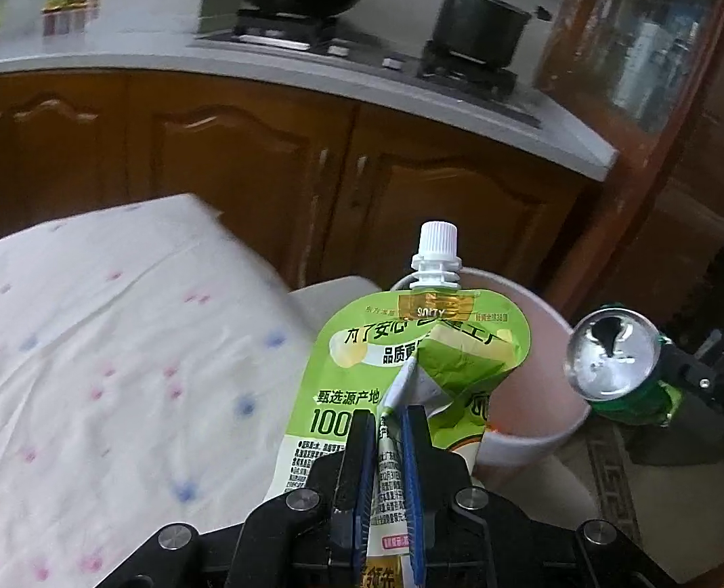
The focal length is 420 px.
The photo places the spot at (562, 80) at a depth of 988mm.
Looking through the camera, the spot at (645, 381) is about 160mm away.
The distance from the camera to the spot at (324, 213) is 816mm.
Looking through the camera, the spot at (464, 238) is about 829mm away.
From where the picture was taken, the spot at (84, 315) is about 287mm away.
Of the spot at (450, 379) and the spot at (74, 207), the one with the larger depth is the spot at (74, 207).
